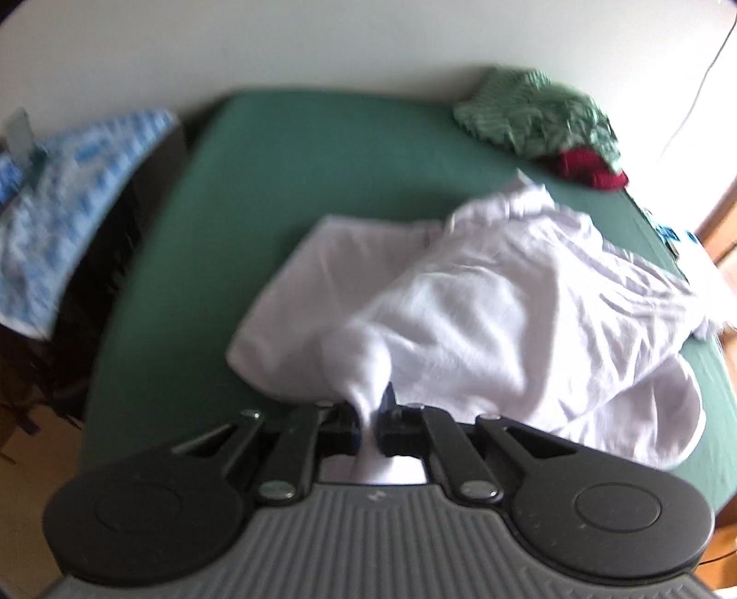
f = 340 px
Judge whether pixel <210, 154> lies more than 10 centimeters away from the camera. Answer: yes
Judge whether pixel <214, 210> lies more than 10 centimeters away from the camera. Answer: yes
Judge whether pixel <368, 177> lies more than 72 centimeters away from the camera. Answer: no
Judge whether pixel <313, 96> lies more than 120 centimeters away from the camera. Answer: no
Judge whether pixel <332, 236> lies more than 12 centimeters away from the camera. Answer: yes
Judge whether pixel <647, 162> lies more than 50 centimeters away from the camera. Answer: yes
